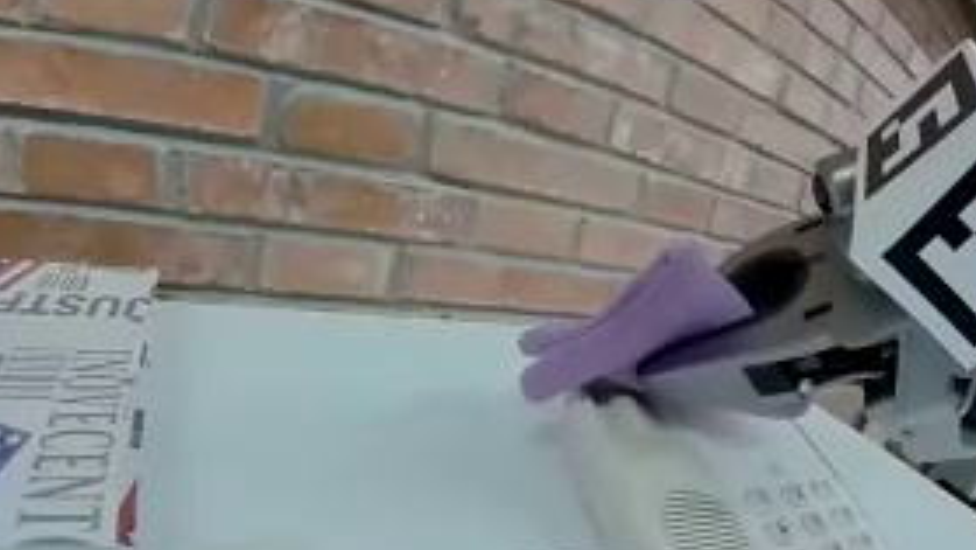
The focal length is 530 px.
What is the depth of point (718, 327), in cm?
23.4
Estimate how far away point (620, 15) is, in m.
0.461
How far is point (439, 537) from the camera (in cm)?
23.7
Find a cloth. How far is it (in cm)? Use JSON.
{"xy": [676, 303], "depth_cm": 23.1}
